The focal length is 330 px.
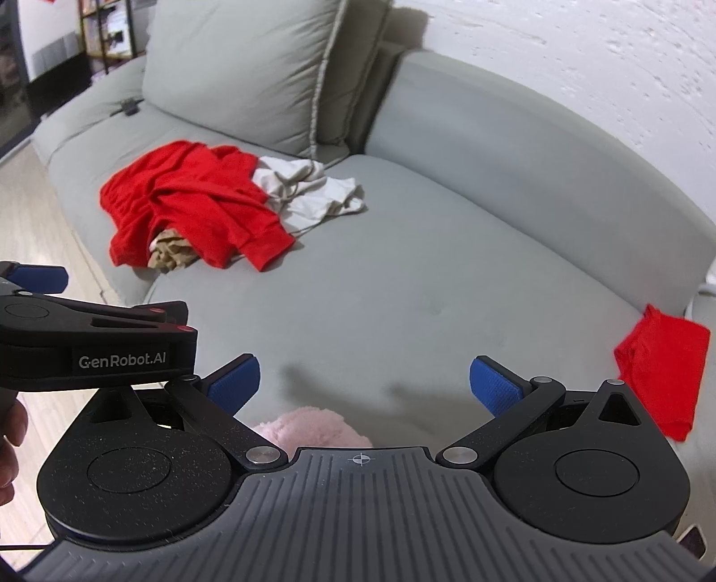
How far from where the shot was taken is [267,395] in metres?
0.39

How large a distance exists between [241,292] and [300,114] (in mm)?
376

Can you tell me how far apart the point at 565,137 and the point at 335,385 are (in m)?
0.60

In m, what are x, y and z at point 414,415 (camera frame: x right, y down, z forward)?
(0.060, 0.147, 0.389)

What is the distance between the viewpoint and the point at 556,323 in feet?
1.64

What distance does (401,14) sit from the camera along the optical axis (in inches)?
22.85

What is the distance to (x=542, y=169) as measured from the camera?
550 millimetres

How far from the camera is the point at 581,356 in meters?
0.46

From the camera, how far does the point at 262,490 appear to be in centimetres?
4.9

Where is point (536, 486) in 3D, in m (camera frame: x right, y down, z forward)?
(0.031, 0.035, 0.047)

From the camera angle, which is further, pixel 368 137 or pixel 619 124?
pixel 368 137

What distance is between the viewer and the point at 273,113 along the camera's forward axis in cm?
59.2

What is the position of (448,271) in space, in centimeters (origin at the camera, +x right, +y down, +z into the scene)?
(13.8, -4.1, 54.4)

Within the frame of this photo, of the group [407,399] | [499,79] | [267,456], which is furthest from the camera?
[499,79]

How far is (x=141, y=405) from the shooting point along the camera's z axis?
0.219ft

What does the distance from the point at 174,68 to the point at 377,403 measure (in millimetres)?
988

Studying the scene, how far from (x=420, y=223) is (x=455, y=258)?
0.336ft

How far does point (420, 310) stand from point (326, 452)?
1.440 ft

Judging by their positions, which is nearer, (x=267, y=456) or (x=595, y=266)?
(x=267, y=456)

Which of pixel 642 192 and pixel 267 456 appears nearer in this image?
pixel 267 456

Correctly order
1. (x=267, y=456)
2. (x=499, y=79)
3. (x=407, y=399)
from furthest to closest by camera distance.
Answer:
(x=499, y=79) > (x=407, y=399) > (x=267, y=456)

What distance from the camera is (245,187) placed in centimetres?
51.9

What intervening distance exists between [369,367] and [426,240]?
270 mm
